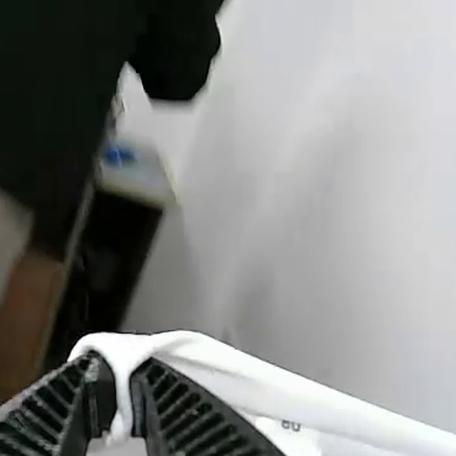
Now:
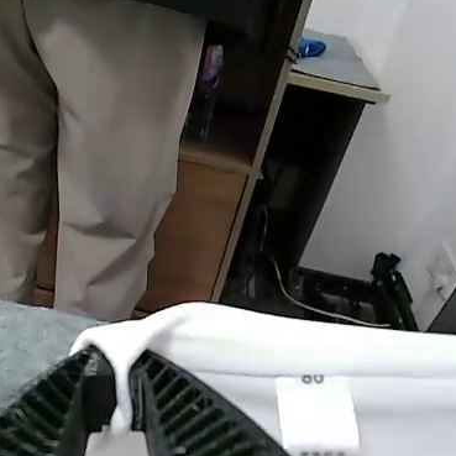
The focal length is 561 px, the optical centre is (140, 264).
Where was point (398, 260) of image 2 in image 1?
hidden
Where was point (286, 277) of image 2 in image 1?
hidden
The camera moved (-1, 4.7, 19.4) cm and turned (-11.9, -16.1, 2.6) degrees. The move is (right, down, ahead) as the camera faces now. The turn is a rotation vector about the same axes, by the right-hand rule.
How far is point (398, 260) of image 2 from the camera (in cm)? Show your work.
Match in image 1: hidden, so can't triangulate
Depth ≈ 126.8 cm
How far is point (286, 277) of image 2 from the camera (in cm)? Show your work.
Match in image 1: hidden, so can't triangulate
Depth ≈ 146.7 cm
